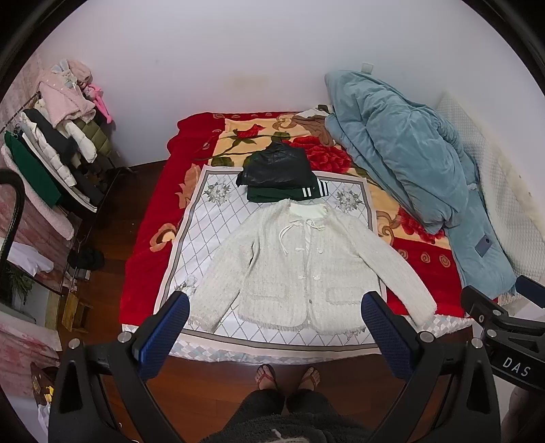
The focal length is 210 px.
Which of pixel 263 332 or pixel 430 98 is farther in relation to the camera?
pixel 430 98

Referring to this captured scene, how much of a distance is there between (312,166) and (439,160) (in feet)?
2.389

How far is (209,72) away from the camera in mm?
1154

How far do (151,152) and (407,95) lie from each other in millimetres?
2471

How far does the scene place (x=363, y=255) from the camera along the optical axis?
853 mm

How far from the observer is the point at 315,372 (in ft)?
3.310

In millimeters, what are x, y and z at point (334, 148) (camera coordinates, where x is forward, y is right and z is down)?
(1253, 394, -535)

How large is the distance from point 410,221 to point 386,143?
0.434 m

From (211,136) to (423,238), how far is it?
1.512m

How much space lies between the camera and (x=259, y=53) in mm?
1058

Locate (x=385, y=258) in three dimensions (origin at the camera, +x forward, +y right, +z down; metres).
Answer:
(0.839, 0.498, 0.128)

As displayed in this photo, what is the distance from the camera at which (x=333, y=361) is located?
1.059 metres

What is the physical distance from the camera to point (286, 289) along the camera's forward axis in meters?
0.789

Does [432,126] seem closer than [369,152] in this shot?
Yes

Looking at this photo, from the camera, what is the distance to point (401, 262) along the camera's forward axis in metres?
0.826

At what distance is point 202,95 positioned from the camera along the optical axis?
1.327 metres

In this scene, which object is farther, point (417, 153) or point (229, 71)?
point (229, 71)

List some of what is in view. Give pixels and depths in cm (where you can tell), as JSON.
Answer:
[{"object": "black garment", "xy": [276, 167], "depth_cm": 98.6}, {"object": "clothes rack", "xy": [44, 153]}, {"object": "red floral blanket", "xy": [150, 245], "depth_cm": 88.2}, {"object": "cream knitted cardigan", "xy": [307, 266], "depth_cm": 84.5}, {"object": "bunched blue quilt", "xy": [409, 164], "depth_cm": 82.3}, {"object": "white patterned cloth", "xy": [211, 218], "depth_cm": 99.0}]
